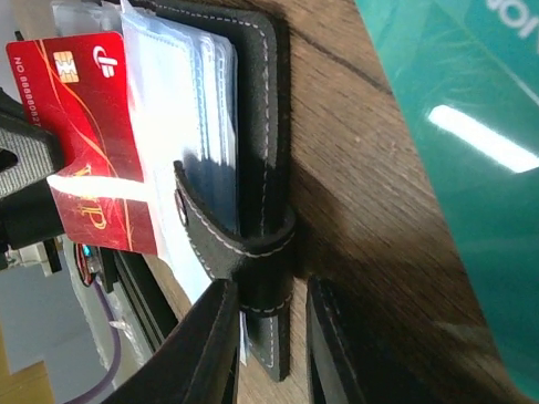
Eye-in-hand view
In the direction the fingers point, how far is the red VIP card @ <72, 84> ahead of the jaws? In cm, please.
7.8
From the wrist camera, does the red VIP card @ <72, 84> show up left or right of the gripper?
left
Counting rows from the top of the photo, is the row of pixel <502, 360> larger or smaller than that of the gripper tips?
larger
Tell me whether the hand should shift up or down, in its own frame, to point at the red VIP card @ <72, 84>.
up
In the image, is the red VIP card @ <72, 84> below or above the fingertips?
above
